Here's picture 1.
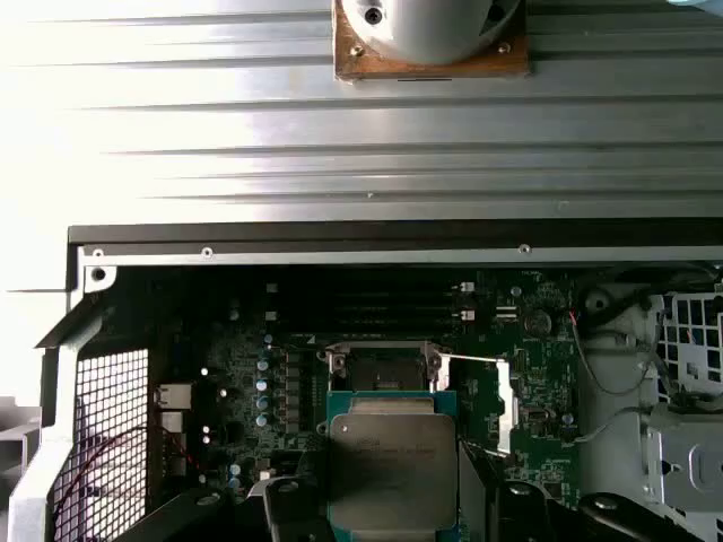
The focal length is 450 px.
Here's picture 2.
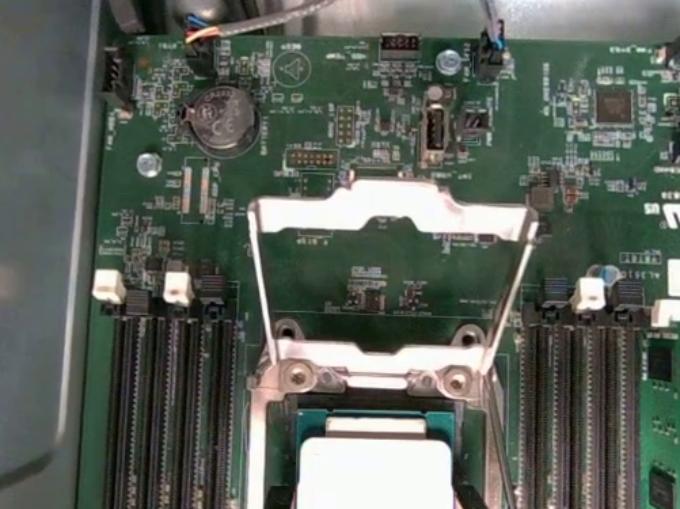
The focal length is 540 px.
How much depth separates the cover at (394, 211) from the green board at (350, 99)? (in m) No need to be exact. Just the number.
0.06
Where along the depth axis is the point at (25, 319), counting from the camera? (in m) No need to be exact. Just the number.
0.14
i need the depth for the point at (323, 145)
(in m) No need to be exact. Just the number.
0.17
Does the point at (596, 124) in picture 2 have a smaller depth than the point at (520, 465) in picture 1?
yes
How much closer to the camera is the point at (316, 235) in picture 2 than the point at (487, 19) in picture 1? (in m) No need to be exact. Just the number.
0.18
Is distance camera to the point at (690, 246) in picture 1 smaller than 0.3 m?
yes
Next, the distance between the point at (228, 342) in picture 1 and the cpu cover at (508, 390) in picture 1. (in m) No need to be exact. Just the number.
0.21
